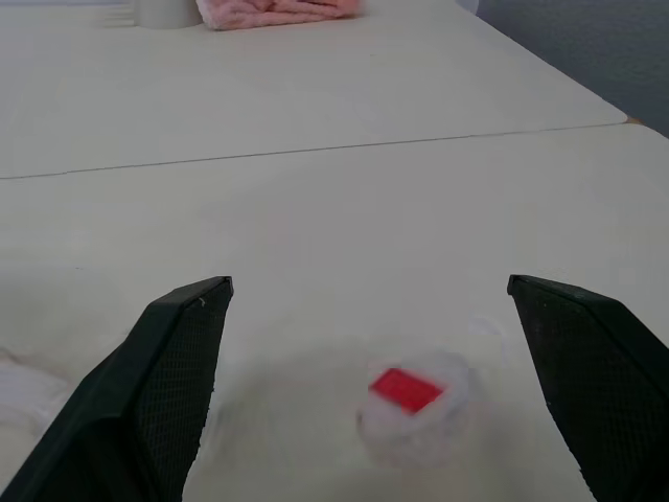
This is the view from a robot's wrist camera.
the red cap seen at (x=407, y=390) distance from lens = 13 centimetres
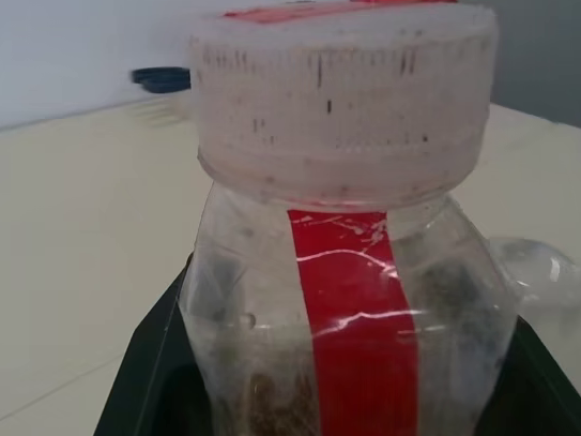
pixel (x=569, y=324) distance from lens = 27 centimetres
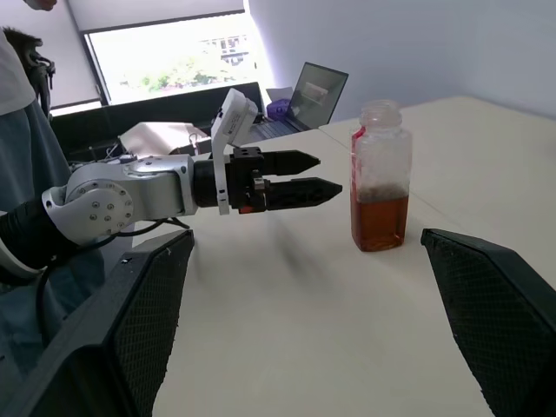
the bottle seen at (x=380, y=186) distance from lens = 33 centimetres
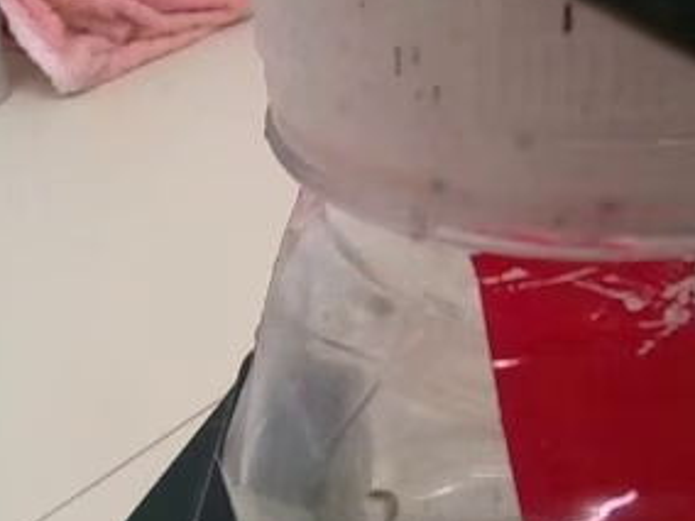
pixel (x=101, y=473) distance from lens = 31 centimetres
